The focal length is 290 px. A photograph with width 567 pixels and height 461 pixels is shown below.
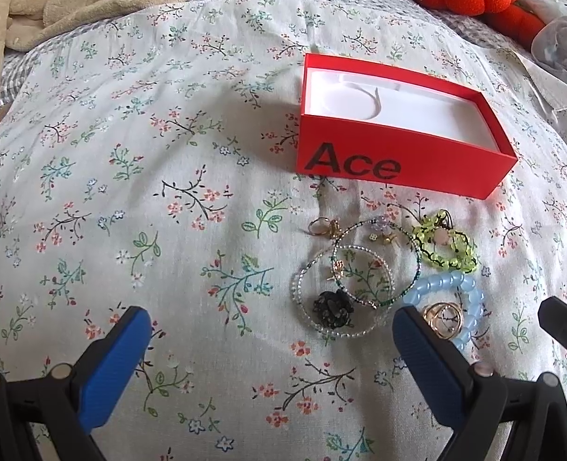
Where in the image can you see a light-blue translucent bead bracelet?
(469, 294)

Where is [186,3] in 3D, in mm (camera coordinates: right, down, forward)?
(-148, -360, 333)

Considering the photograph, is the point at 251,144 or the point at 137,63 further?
the point at 137,63

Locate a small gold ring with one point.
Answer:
(322, 228)

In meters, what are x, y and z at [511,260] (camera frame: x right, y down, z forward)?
(0.191, 0.025, 0.184)

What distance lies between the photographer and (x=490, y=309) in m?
0.163

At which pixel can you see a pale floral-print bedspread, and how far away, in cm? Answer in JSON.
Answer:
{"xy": [104, 195], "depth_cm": 19.9}

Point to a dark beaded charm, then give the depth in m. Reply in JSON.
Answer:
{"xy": [332, 308], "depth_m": 0.164}

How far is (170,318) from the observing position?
0.161 meters

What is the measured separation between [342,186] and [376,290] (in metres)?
0.083

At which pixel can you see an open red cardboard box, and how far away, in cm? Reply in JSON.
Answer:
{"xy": [394, 163], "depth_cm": 19.6}

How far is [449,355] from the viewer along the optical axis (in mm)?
73

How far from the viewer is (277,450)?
0.120 m

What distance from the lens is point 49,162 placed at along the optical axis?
0.708 feet

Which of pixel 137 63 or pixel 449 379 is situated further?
pixel 137 63

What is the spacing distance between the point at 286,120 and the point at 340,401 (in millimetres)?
228

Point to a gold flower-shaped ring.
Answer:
(443, 318)

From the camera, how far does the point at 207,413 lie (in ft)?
0.425

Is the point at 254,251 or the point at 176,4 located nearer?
the point at 254,251

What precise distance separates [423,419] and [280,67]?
0.377m

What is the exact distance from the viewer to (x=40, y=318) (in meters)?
0.143

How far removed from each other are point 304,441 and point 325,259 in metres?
0.114

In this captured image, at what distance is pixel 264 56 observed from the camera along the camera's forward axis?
1.113ft
